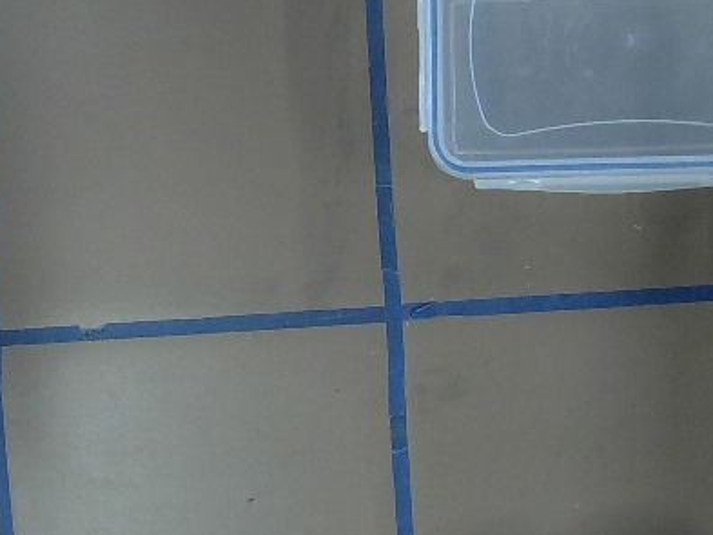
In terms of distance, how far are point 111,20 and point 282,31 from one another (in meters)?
0.101

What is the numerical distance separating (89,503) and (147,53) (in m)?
0.273

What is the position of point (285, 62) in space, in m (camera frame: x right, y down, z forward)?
(-0.042, -0.120, 0.503)

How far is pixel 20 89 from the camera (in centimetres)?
50.1

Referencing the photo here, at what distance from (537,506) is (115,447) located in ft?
0.852

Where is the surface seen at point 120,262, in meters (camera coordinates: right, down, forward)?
(-0.141, -0.003, 0.503)

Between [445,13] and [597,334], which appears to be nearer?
[445,13]

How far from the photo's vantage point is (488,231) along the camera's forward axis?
19.93 inches

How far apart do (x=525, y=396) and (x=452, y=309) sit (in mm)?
69

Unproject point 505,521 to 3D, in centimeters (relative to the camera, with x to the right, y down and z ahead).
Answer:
(9.1, 15.5, 50.9)

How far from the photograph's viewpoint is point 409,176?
505 millimetres

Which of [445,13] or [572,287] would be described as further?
[572,287]

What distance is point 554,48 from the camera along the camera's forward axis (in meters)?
0.428

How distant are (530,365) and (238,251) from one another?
0.188 meters

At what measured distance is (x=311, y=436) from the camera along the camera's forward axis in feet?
1.660

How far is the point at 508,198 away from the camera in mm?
506

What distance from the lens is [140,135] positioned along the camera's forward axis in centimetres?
50.2

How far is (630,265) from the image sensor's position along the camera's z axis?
0.508 m

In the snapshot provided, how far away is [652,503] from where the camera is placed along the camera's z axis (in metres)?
0.510

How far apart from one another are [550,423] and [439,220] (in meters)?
0.140

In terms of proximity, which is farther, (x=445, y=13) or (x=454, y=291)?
(x=454, y=291)
